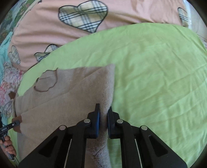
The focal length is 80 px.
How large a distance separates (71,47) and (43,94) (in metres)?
0.218

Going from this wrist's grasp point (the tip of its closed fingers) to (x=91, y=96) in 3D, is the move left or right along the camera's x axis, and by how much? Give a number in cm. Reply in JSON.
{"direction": "left", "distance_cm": 2.2}

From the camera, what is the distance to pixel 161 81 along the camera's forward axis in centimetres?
12.7

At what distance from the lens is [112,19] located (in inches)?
9.62

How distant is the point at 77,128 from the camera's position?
2.52 inches

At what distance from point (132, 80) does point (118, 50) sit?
11.1cm

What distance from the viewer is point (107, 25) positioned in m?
0.270

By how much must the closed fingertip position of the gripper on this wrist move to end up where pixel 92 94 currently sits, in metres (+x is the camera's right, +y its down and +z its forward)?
(-0.021, -0.019, 0.018)

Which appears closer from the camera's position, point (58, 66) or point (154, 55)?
point (154, 55)

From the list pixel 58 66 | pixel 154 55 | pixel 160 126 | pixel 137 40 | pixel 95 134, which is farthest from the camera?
pixel 58 66

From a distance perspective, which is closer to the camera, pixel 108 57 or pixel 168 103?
pixel 168 103

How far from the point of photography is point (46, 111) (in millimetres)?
161

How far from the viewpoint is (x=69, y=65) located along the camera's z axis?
0.253 m

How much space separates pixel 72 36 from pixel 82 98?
0.997 ft

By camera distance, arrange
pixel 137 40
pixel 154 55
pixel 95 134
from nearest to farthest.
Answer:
pixel 95 134 < pixel 154 55 < pixel 137 40

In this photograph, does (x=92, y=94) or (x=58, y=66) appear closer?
(x=92, y=94)

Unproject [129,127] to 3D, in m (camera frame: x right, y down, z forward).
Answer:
(0.026, 0.041, 0.065)

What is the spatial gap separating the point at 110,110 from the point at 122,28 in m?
0.304

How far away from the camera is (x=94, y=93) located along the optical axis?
0.471 feet

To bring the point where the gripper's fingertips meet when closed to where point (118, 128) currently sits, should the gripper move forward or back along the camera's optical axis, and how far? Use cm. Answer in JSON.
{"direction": "back", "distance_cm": 5.9}

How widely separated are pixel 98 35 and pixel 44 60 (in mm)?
314

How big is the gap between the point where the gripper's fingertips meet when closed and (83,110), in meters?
0.039

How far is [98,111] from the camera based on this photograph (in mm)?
95

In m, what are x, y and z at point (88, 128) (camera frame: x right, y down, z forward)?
(-0.014, 0.043, 0.070)

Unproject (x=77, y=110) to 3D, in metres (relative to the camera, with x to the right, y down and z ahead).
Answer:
(-0.049, 0.049, 0.143)

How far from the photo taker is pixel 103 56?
219 millimetres

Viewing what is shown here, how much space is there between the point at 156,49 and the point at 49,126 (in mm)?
337
